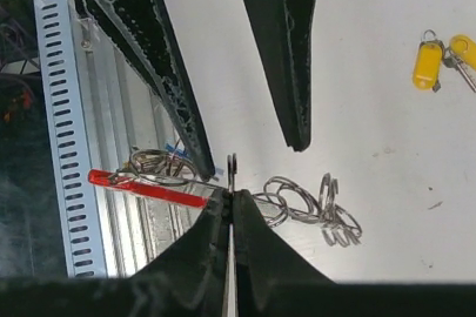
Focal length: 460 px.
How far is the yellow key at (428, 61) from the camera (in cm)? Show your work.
Real size ≈ 5.1 cm
Edge pixels: (423, 89), (432, 41)
Apparent size = √((432 - 423)² + (89 - 41)²) = 49 px
Distance = focal length · real size / apparent size = 460 · 5.1 / 49 = 47.9 cm
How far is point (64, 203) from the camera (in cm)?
45.5
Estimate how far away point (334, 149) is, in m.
0.448
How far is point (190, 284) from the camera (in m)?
0.072
